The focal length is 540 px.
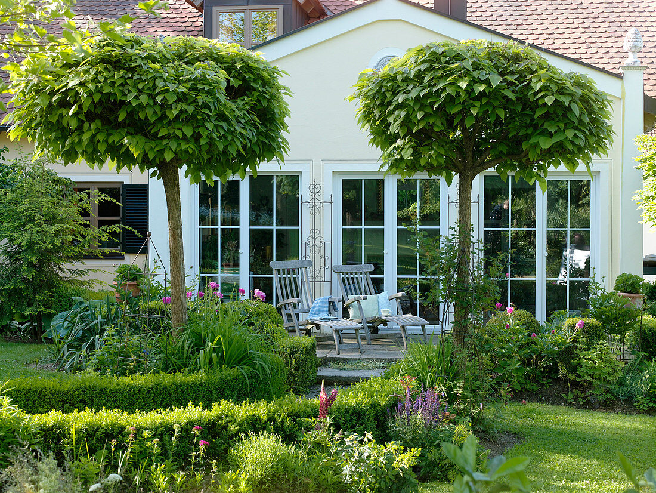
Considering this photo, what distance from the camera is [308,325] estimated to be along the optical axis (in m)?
6.86

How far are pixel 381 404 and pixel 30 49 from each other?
10.9 ft

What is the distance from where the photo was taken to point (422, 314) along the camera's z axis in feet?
26.8

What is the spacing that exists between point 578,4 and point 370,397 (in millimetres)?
9866

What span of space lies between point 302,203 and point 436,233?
2.07 meters

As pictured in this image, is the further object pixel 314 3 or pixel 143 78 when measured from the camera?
pixel 314 3

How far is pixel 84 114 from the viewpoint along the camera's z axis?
4012 millimetres

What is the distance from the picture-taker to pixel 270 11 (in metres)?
9.21

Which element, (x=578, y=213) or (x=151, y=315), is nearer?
(x=151, y=315)

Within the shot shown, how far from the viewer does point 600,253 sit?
7.84 meters

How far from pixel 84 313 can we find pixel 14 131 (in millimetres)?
2334

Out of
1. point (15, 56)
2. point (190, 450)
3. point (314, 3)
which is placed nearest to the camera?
point (190, 450)

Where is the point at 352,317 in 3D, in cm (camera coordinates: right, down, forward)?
(32, 94, 720)

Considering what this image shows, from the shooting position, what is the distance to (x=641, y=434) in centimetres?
440

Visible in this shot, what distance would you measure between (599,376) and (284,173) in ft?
16.6

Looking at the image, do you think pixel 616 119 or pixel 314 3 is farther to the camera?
pixel 314 3

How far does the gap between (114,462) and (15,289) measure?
16.9ft

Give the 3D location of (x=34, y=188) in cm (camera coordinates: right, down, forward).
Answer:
(-388, -76, 718)

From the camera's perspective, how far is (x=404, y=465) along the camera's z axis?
3.04 metres

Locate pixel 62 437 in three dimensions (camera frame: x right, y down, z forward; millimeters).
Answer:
(-1534, 1103, 3139)

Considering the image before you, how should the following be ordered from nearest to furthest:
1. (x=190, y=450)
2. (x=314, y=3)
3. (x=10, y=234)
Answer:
(x=190, y=450) < (x=10, y=234) < (x=314, y=3)

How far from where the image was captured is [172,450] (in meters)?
3.09

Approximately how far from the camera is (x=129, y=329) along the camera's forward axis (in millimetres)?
4887
